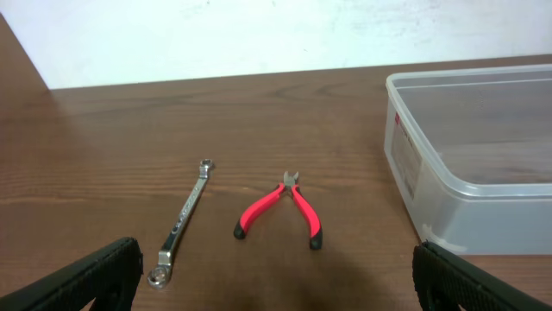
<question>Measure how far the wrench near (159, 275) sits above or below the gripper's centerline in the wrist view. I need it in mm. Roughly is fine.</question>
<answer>down 138</answer>
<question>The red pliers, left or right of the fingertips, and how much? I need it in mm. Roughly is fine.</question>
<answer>right 13</answer>
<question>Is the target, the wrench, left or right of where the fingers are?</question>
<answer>left</answer>
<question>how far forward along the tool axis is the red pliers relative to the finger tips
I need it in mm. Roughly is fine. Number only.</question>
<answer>208</answer>
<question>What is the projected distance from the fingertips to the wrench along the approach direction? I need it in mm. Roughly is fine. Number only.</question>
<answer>110</answer>
